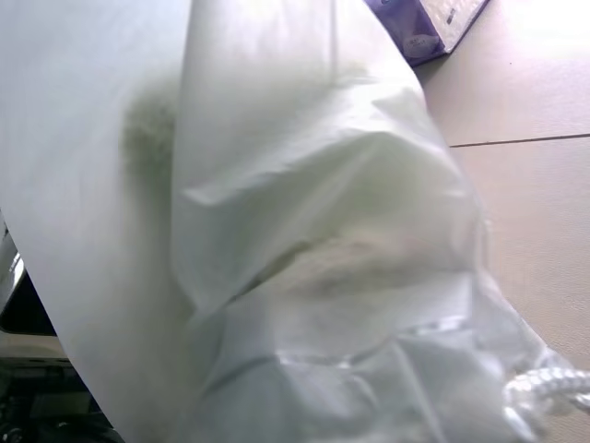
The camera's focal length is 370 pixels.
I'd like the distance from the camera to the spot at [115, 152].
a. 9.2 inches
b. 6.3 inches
b
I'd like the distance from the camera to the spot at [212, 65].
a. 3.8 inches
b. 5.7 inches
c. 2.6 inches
b
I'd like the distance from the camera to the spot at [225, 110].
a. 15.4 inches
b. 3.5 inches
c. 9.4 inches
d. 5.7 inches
d
